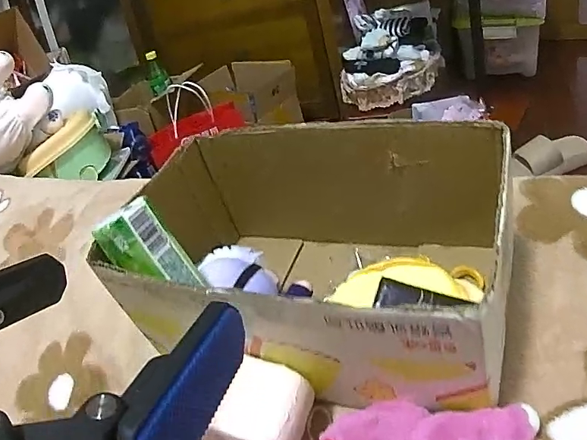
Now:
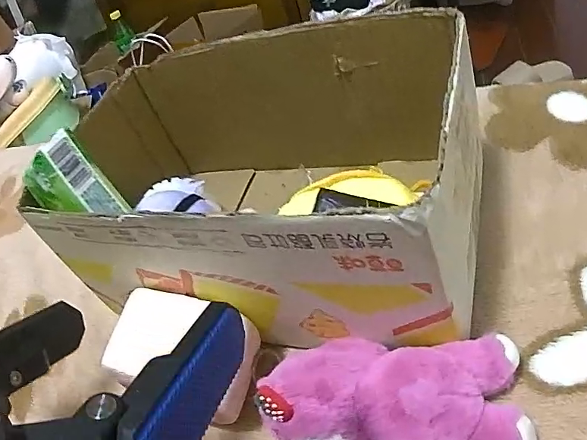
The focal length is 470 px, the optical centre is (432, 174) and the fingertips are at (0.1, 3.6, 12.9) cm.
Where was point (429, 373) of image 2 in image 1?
[468, 434]
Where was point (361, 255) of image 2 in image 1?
[424, 340]
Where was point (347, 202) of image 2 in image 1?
[406, 292]
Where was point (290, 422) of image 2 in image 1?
out of view
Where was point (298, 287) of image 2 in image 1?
[362, 359]
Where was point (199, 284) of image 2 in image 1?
[267, 349]
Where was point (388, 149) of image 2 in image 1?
[430, 235]
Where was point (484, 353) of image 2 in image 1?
[511, 419]
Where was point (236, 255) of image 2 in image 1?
[312, 331]
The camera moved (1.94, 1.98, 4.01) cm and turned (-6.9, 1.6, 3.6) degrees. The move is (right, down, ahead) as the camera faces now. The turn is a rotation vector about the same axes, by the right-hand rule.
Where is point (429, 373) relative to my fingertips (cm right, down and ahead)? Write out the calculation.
In image 1: (468, 434)
Lens distortion: too large to triangulate
Depth ≈ 17.2 cm
Right of the camera ≈ -0.1 cm
Down from the camera ≈ 7.8 cm
From the fingertips = (right, down, depth) − fingertips = (-0.1, 7.8, 17.2) − (0.1, 3.6, 12.9) = (-0.2, 4.2, 4.3) cm
Is that point where the fingertips would close? no
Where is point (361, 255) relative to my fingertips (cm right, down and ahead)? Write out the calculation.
In image 1: (424, 340)
Lens distortion: small
Corrected for the turn = (424, 340) rotated by (6.9, -1.6, -3.6) degrees = (420, 279)
Shift in x = 420 − 361 = 59 px
Pixels from centre = 420 − 432 = -12 px
Depth = (focal length × move right − pixels from centre × move ahead) / shift = (470 × 1.94 − (-12) × 4.01) / 59 = (911.8 − (-48.12)) / 59 = 959.92 / 59 = 16.3 cm
Right of the camera = (x − centre x) × depth / focal length = (361 − 432) × 16.3 / 470 = -2.5 cm
Down from the camera = (y − centre y) × depth / focal length = (255 − 174) × 16.3 / 470 = 2.8 cm
From the fingertips = (right, down, depth) − fingertips = (-2.5, 2.8, 16.3) − (0.1, 3.6, 12.9) = (-2.6, -0.8, 3.4) cm
Is that point where the fingertips would close? no
